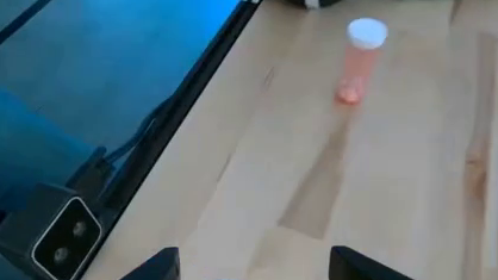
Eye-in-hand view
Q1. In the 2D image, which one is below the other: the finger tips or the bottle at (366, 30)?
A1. In the 2D image, the finger tips are below the bottle at (366, 30).

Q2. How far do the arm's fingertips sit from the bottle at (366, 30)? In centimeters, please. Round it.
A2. Straight-line range from the fingertips to the bottle at (366, 30): 23cm.

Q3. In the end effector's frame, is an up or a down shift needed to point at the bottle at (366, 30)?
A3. To aim directly at the bottle at (366, 30), the end effector must shift, in its own frame, up.

